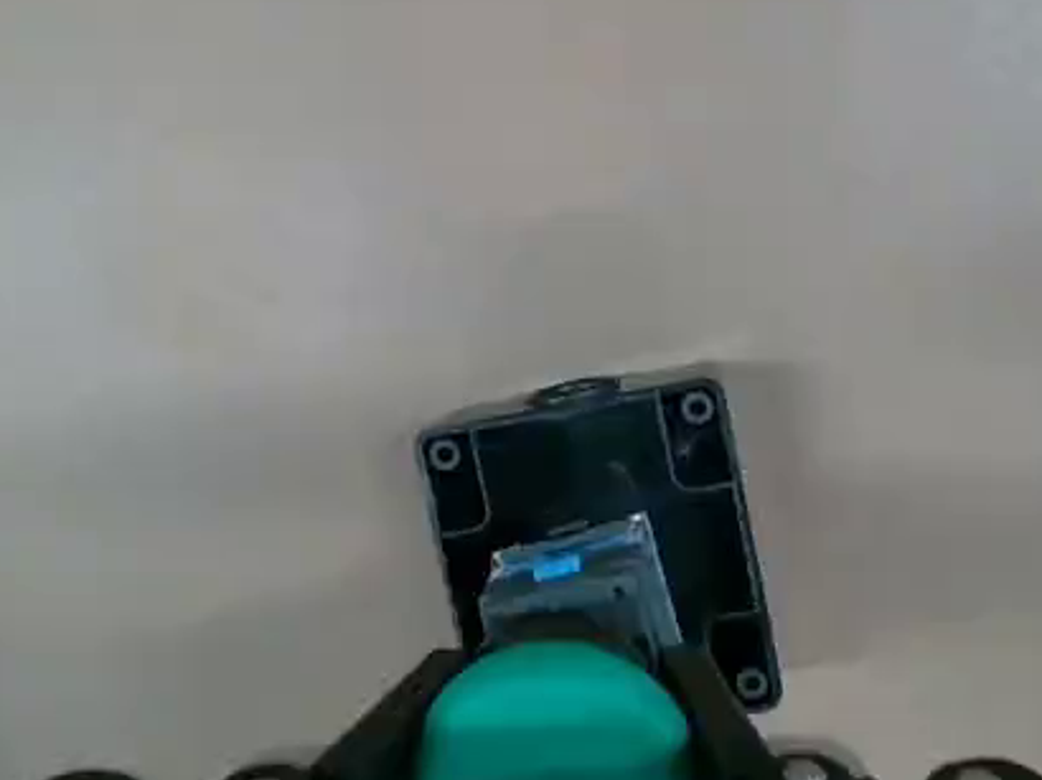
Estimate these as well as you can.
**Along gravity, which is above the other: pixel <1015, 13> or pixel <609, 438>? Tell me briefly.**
The one that's higher is pixel <609, 438>.

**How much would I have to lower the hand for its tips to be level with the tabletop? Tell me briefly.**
The fingertips are 9.9 cm off the tabletop.

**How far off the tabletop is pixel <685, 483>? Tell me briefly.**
Measured up from the tabletop, pixel <685, 483> is at 2.8 cm.

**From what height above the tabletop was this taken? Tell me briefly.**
The lens's height over the tabletop is 24.9 cm.

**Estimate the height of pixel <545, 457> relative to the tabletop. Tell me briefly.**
Measured up from the tabletop, pixel <545, 457> is at 2.9 cm.

